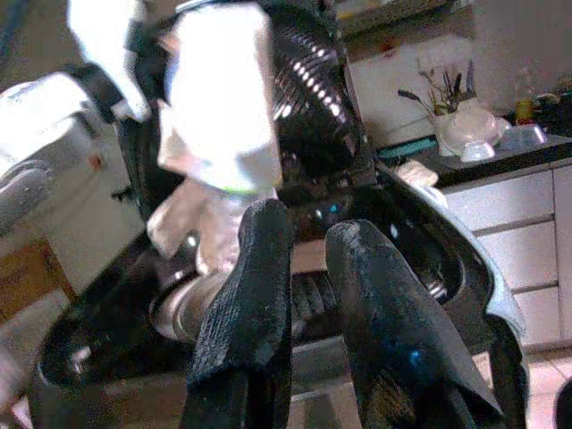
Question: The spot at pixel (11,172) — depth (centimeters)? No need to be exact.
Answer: About 25 centimeters from the camera.

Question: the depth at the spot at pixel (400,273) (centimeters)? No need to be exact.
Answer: It's about 7 centimeters away.

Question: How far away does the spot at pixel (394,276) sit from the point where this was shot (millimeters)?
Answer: 71 millimeters or so.

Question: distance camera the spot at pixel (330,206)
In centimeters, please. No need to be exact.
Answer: It's roughly 74 centimeters from the lens.

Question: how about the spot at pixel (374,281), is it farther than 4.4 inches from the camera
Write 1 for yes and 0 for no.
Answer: 0

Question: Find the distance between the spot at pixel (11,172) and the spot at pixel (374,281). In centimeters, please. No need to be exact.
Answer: That's roughly 28 centimeters.

